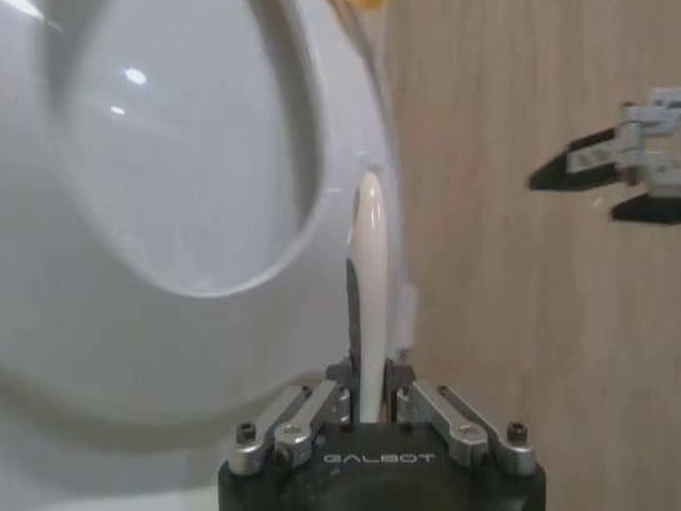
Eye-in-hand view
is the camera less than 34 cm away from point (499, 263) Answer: No
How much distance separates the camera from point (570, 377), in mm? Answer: ~521 mm
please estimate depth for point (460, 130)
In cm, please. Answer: ~72.4 cm
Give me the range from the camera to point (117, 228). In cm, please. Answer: ~30.5 cm
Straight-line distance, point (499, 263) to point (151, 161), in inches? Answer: ~19.8 in
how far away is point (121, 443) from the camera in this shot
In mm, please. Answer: ~280 mm
